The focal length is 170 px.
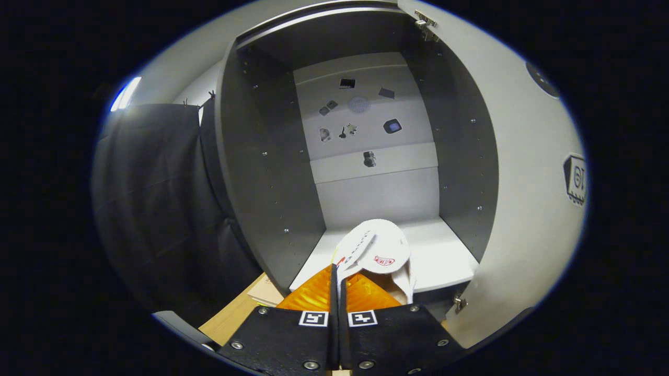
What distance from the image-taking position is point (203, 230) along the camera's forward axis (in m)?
0.73

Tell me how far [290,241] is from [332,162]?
0.26 metres

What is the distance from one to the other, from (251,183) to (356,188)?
288 mm

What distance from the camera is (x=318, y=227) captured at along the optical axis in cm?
44.2

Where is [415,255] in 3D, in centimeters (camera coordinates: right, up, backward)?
(14.8, -13.6, -29.1)

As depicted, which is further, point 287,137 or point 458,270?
point 287,137

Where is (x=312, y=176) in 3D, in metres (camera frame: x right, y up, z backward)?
(-0.072, 0.057, -0.459)

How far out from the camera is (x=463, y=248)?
0.846ft

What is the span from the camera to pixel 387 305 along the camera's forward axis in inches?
2.99

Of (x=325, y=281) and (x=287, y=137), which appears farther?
(x=287, y=137)

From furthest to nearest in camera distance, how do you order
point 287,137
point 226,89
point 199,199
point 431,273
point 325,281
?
point 199,199 > point 287,137 > point 431,273 > point 226,89 > point 325,281

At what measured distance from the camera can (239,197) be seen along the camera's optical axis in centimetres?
20.2

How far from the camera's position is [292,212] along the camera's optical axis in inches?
13.26

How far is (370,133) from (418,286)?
15.87 inches

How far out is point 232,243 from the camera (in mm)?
813

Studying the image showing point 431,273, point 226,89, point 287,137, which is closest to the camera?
point 226,89

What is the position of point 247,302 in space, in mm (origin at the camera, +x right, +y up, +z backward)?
(-380, -511, -498)

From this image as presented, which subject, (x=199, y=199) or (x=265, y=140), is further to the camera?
(x=199, y=199)

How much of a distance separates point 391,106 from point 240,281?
4.066ft

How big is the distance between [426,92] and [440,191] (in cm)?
29.9

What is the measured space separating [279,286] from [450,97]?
47.9 centimetres

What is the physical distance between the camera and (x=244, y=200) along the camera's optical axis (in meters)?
0.21

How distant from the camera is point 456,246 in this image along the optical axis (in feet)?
0.90
